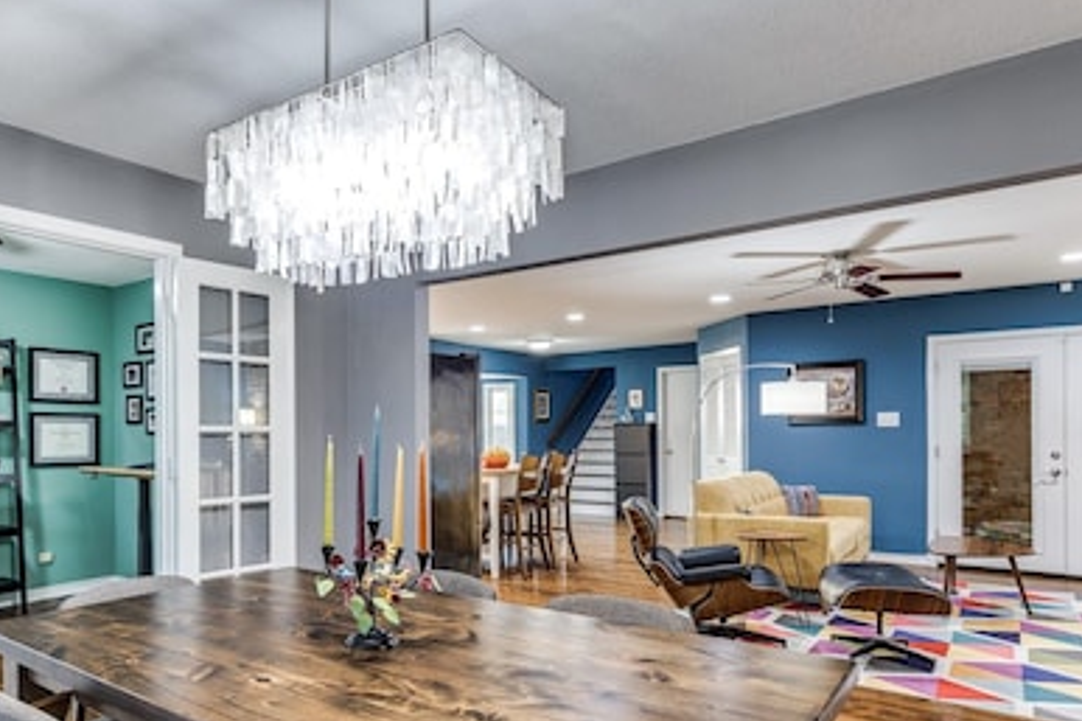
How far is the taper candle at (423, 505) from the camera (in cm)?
170.5
